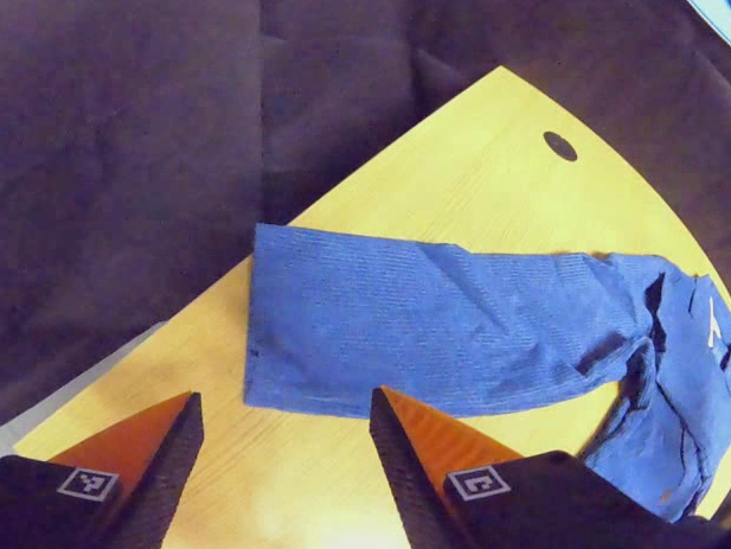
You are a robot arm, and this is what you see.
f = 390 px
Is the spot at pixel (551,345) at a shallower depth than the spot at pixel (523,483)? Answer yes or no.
no
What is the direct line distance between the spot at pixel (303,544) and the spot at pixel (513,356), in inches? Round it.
9 in
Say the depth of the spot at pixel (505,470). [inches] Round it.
3 in
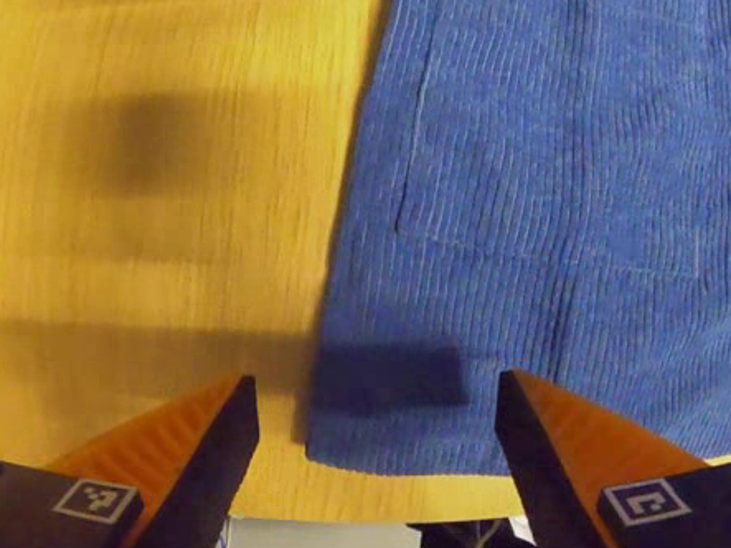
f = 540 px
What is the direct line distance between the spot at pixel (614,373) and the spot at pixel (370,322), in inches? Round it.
4 in
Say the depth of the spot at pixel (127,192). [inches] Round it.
7 in
